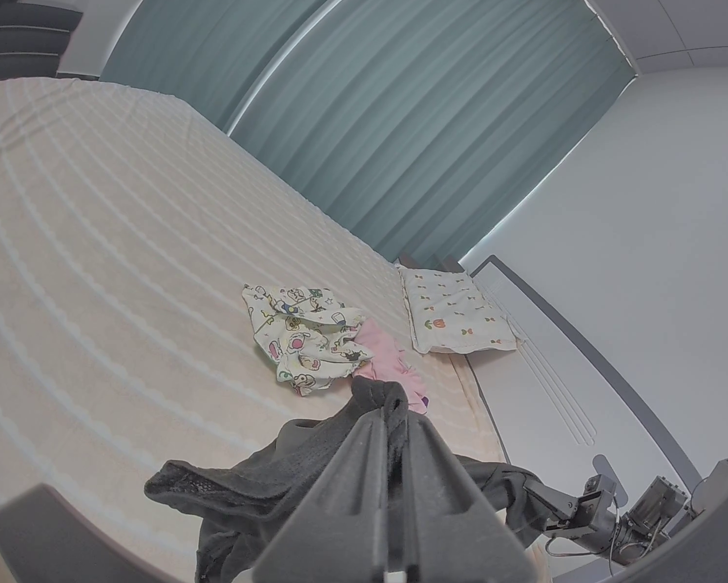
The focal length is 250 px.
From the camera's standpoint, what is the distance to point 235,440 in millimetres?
301

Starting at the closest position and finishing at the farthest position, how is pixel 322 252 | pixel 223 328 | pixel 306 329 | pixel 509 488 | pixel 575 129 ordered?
pixel 509 488, pixel 223 328, pixel 306 329, pixel 322 252, pixel 575 129

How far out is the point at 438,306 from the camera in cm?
106.1

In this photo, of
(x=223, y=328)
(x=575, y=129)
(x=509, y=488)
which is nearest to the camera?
(x=509, y=488)

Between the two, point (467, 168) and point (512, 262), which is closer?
point (512, 262)

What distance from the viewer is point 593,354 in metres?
0.600

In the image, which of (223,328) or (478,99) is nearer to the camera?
(223,328)

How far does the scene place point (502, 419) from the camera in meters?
0.752

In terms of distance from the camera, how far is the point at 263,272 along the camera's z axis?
615 mm

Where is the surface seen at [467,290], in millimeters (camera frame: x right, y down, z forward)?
(518, -3, 1215)

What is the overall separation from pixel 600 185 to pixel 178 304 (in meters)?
1.730

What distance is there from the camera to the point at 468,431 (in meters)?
0.681

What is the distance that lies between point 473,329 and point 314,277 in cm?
62.2

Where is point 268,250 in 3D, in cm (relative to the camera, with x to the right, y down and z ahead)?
(-27.1, -11.2, 69.5)

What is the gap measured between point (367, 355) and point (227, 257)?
15.25 inches

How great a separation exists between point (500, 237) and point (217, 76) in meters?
2.161

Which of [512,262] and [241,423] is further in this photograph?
[512,262]

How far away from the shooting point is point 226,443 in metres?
0.290

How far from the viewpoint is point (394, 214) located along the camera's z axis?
163.9cm

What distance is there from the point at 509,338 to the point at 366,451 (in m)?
1.013

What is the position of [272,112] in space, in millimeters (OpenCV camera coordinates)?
(-600, -1115, 1354)

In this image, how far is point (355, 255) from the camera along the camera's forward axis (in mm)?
1166

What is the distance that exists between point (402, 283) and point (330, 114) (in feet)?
3.680
